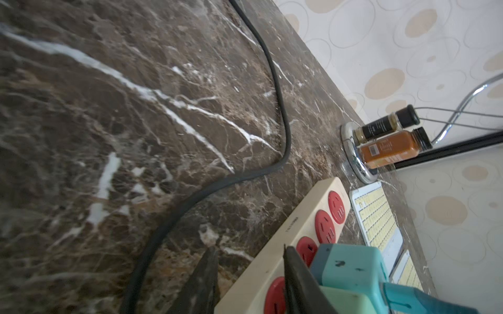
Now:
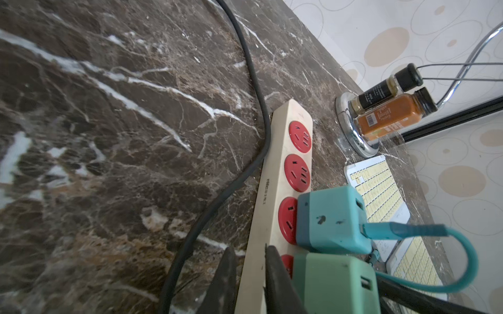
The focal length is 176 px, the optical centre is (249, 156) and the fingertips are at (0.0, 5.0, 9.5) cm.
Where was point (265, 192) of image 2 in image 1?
[291, 224]
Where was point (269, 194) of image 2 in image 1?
[294, 227]
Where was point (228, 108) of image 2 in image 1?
[260, 134]
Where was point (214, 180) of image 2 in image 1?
[252, 200]
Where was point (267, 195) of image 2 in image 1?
[291, 227]
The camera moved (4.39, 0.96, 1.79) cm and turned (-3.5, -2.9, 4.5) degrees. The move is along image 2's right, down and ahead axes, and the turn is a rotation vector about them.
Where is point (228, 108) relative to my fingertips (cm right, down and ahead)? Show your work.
In image 1: (260, 134)
Lens distortion: small
With the camera's turn undone = (260, 134) rotated by (3.5, 2.9, -4.5) degrees = (267, 122)
Disparity in x = 267 - 228 = 39 px
Pixels from centre = 267 - 249 = 18 px
Depth = (focal length * move right - pixels from centre * move ahead) / disparity = (176 * 4.39 - 18 * 1.79) / 39 = (772.64 - 32.22) / 39 = 740.42 / 39 = 19.0 cm
Right of the camera: about -2.3 cm
Down from the camera: about -4.9 cm
From the fingertips = (right, down, depth) - fingertips = (-2.3, -4.9, 19.0) - (0.0, 5.0, 9.5) = (-2.3, -9.9, 9.5) cm
Would closing now pinch that exact spot? no
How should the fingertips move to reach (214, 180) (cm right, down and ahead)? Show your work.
In image 1: (252, 200)
Lens distortion: small
With the camera's turn undone = (252, 200) rotated by (3.5, 2.9, -4.5) degrees = (264, 188)
Disparity in x = 264 - 214 = 50 px
Pixels from centre = 264 - 249 = 15 px
Depth = (focal length * move right - pixels from centre * move ahead) / disparity = (176 * 4.39 - 15 * 1.79) / 50 = (772.64 - 26.85) / 50 = 745.79 / 50 = 14.9 cm
Right of the camera = (x - centre x) * depth / focal length = (214 - 249) * 14.9 / 176 = -3.0 cm
Down from the camera = (y - centre y) * depth / focal length = (180 - 156) * 14.9 / 176 = 2.0 cm
From the fingertips = (right, down, depth) - fingertips = (-3.0, 2.0, 14.9) - (0.0, 5.0, 9.5) = (-3.0, -3.0, 5.4) cm
Would closing now pinch that exact spot? no
